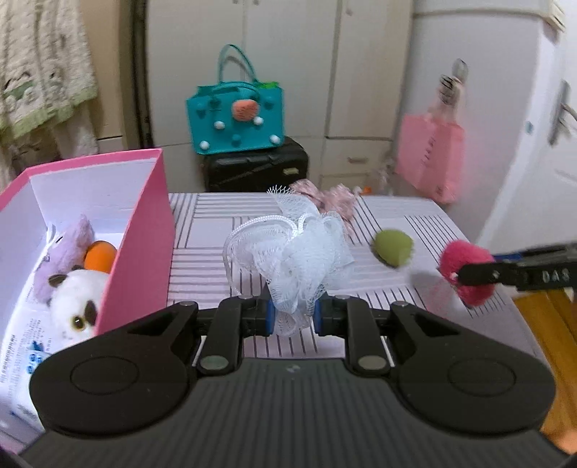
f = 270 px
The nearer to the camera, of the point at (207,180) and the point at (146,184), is the point at (146,184).
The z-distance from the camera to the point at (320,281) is 129 millimetres.
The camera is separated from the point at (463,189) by 771 millimetres.
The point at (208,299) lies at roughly 240 millimetres from the camera.
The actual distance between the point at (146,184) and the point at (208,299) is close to 120 millimetres.
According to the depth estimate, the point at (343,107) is 1033 millimetres from the camera.
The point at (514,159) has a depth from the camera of 550 millimetres.
